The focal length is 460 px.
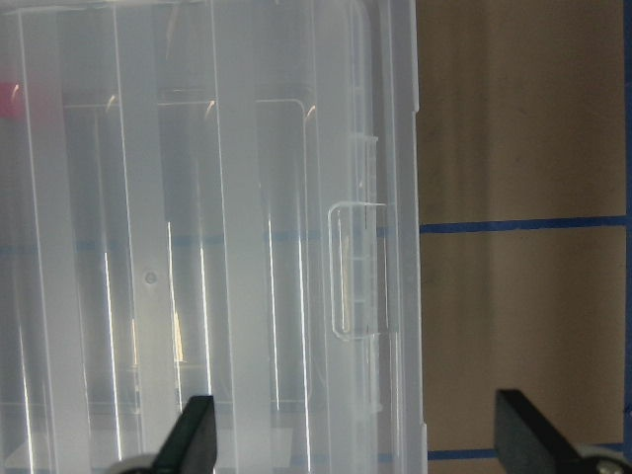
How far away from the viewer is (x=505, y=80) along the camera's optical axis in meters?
0.453

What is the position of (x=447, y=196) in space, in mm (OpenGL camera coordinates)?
(127, 38, -462)

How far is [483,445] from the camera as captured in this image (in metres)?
0.479

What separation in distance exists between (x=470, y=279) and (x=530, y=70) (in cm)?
21.7

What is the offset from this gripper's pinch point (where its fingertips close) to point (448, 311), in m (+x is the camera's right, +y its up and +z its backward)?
(0.120, -0.020, -0.311)

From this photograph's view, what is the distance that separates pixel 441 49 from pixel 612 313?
32.1 cm

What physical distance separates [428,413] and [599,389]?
18.1 centimetres

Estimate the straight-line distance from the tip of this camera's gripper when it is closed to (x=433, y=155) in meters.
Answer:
0.345

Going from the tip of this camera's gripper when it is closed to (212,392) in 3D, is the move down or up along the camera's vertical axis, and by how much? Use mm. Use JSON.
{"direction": "down", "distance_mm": 93}

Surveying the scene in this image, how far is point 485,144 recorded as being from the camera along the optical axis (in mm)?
458

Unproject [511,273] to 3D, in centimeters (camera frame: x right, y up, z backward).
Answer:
(19.3, -4.0, -46.7)

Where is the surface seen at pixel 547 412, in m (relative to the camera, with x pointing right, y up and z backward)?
(0.236, -0.187, -0.476)

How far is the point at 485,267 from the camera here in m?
0.467

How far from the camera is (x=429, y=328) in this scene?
471 millimetres

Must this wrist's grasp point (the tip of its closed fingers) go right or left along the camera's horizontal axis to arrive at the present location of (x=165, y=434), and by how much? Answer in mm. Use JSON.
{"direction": "left", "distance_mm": 161}

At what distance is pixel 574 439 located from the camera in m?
0.478

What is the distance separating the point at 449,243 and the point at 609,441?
0.893 feet

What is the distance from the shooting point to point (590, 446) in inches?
18.56

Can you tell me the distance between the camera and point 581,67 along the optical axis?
1.481 feet

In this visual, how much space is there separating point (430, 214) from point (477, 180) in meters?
0.059

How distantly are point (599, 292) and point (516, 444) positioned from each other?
409mm

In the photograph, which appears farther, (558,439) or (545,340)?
(545,340)

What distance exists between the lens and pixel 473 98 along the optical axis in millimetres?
455

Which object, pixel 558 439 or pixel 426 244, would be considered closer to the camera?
pixel 558 439
